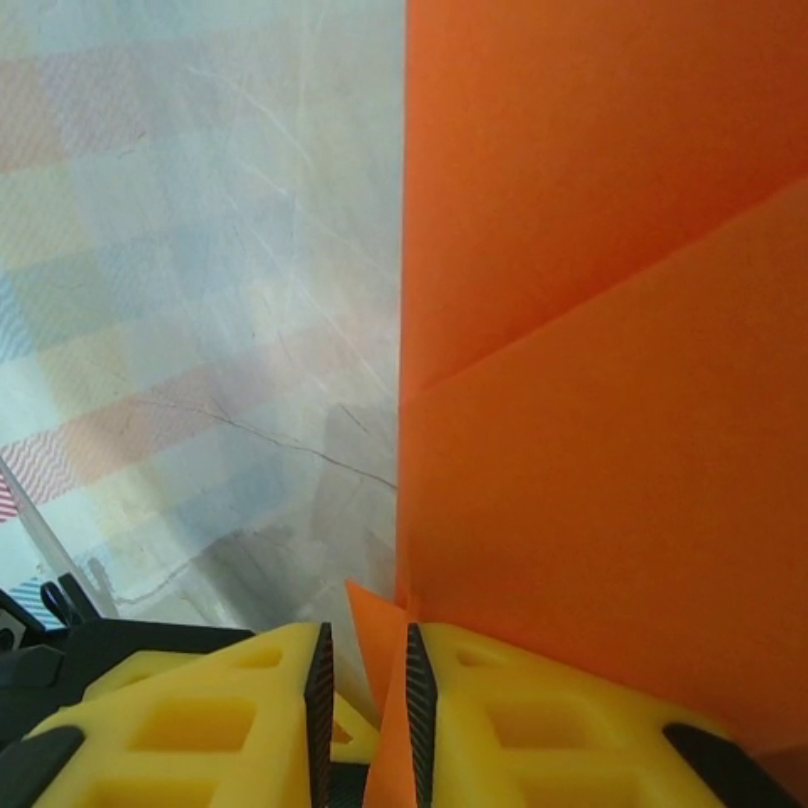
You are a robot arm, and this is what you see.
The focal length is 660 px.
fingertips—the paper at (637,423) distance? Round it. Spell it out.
Five centimetres.
